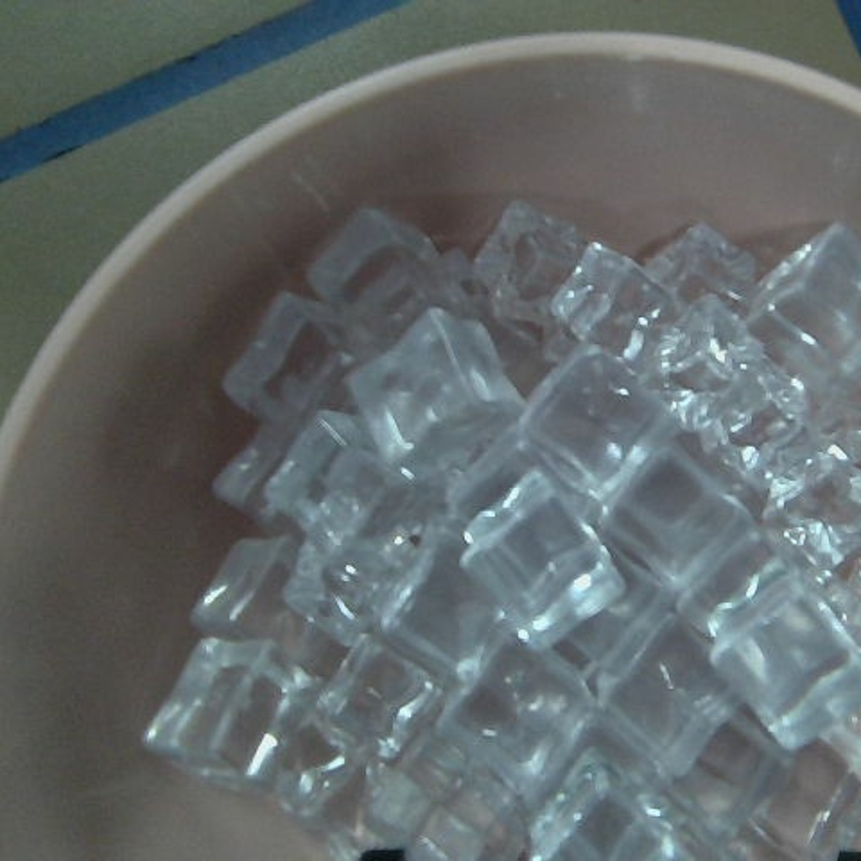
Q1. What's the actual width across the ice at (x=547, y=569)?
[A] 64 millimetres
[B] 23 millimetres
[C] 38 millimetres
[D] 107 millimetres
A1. B

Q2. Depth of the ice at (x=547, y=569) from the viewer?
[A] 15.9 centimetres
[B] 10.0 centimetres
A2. A

